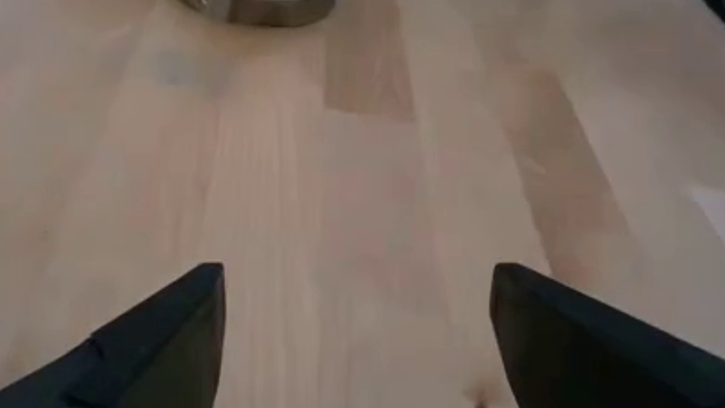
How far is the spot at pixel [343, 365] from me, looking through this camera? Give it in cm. Roughly 17.7 centimeters.
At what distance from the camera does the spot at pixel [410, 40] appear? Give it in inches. Somewhere near 12.4 inches.
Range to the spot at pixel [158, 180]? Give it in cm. Somewhere near 20.6 centimeters.
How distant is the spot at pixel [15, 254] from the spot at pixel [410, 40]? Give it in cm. Approximately 22.1 centimeters.
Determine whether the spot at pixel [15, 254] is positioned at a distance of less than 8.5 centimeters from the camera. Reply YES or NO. NO
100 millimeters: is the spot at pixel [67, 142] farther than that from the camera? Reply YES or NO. YES
